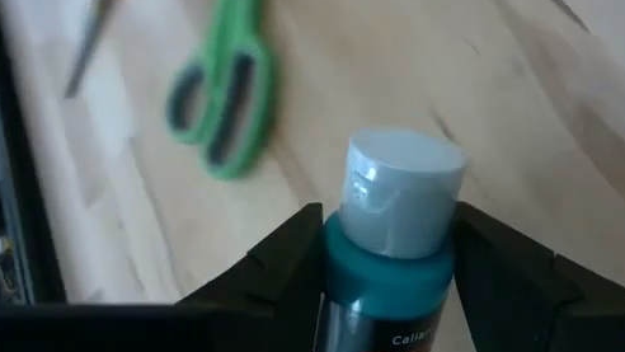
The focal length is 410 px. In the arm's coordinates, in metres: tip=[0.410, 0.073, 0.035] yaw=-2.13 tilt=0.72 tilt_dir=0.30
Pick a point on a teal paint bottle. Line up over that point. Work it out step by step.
Teal paint bottle: pixel (388, 243)
Going straight down, the gripper lands at: (391, 218)
Offset right in the image ≈ 0.011 m
Offset up in the image ≈ -0.004 m
Image right, in the arm's axes = (cos(yaw), sin(yaw)) = (cos(-2.13), sin(-2.13)) = (-0.531, -0.848)
Image up, in the arm's axes = (-sin(yaw), cos(yaw)) = (0.848, -0.531)
Move = offset right × image right + offset up × image up = 0.011 × (-0.531, -0.848) + (-0.004) × (0.848, -0.531) = (-0.009, -0.007) m
Goal = tip + move = (0.410, 0.073) + (-0.009, -0.007) = (0.401, 0.066) m
Distance to move = √((-0.009)² + (-0.007)²) = 0.011 m
Lined up to begin with (within 0.02 m)? 0.011 < 0.02, so yes
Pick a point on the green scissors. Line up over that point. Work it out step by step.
Green scissors: pixel (226, 78)
Going straight down, the gripper lands at: (391, 218)
Offset right in the image ≈ -0.110 m
Offset up in the image ≈ 0.062 m
Image right, in the arm's axes = (cos(yaw), sin(yaw)) = (cos(-2.13), sin(-2.13)) = (-0.531, -0.848)
Image up, in the arm's axes = (-sin(yaw), cos(yaw)) = (0.848, -0.531)
Move = offset right × image right + offset up × image up = -0.110 × (-0.531, -0.848) + 0.062 × (0.848, -0.531) = (0.111, 0.060) m
Goal = tip + move = (0.410, 0.073) + (0.111, 0.060) = (0.521, 0.133) m
Distance to move = √(0.111² + 0.060²) = 0.126 m
Lined up to begin with (within 0.02 m)? 0.126 ≥ 0.02, so no
